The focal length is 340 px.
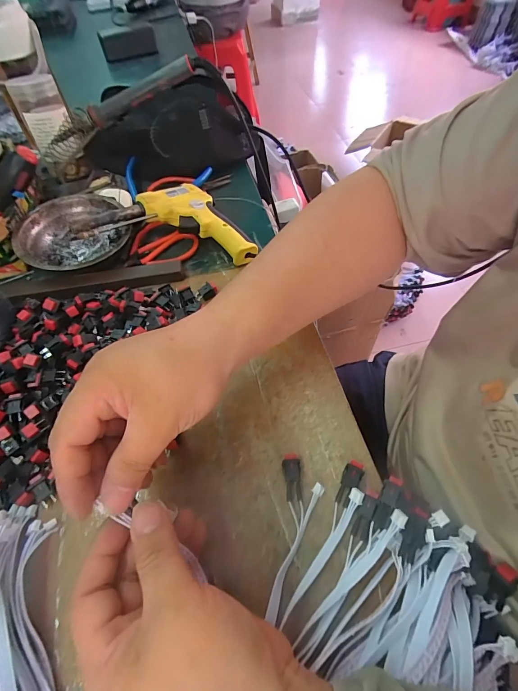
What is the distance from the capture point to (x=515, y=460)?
24.1 cm

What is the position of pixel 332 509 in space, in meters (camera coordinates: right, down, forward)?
(0.054, 0.122, 0.254)

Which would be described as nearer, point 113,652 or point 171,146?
point 113,652

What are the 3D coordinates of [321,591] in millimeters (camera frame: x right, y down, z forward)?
(41, 163, 227)

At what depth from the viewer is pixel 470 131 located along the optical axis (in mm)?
235

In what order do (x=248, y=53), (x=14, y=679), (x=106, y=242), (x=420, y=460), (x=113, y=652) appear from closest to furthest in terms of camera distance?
1. (x=113, y=652)
2. (x=14, y=679)
3. (x=420, y=460)
4. (x=106, y=242)
5. (x=248, y=53)

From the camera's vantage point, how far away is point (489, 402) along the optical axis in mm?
265

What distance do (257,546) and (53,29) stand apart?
144.8 centimetres

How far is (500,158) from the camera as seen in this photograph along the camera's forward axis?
22.0 cm

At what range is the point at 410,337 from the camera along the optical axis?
122.6cm

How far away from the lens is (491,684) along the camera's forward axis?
0.664 ft

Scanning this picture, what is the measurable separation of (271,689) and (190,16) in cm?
171.1

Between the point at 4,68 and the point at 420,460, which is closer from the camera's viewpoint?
the point at 420,460

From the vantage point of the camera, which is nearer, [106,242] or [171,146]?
[106,242]

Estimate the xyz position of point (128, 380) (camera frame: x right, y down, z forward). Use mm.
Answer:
(-72, 19, 188)

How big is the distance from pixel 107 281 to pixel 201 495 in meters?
0.252

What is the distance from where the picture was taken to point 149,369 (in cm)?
19.2

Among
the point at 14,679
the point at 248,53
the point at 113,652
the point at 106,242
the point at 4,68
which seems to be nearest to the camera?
the point at 113,652

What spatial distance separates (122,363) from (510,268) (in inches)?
10.95

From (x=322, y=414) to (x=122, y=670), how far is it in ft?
0.674

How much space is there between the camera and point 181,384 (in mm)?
195

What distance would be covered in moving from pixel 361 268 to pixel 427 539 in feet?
0.670

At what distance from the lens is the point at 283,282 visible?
24.6 cm
